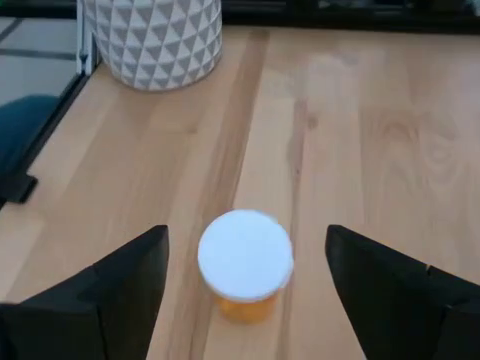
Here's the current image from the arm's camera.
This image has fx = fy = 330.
In the eye-in-hand camera, the up/down gap between the gripper's aim and the white patterned pot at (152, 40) is 0.072 meters up.
Looking down the gripper's axis, the fingertips are behind the loose bottle by 0.030 meters.
Only counting the approach direction, the white patterned pot is forward of the fingertip plane by 0.206 meters.
With the gripper as reference, the white patterned pot sits to the left.
